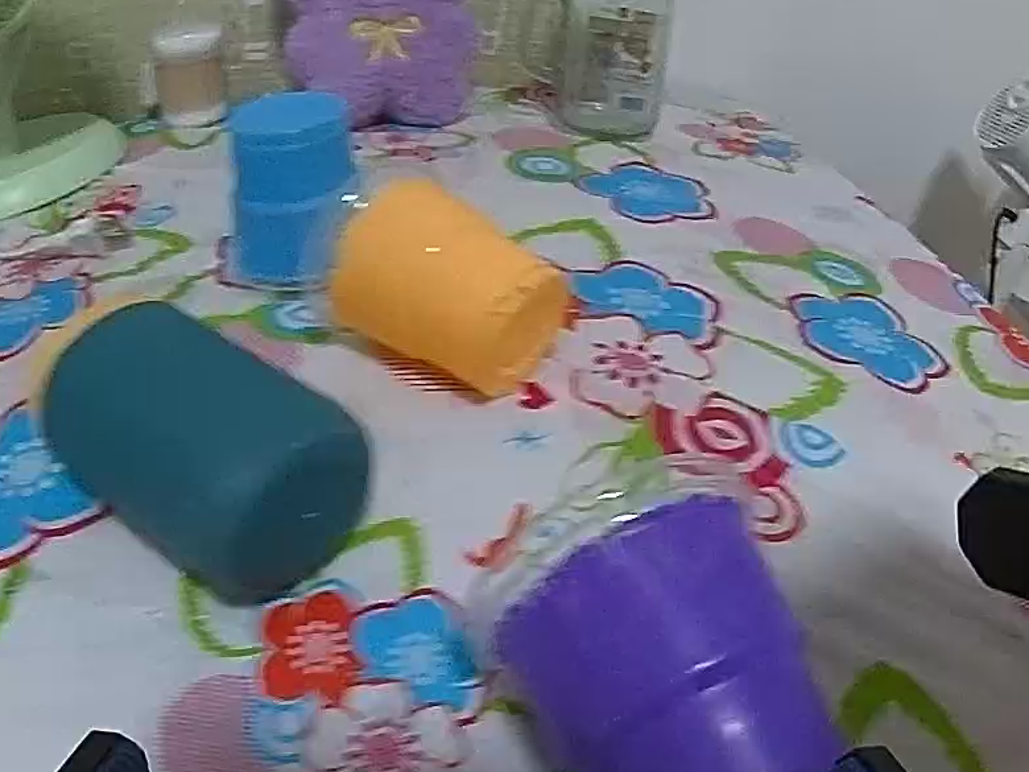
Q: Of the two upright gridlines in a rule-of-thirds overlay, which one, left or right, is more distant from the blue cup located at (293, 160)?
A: Right.
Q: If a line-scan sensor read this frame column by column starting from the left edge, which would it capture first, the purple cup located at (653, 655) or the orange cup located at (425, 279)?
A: The orange cup.
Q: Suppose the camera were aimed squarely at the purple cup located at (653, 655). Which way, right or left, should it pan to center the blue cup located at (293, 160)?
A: Left.
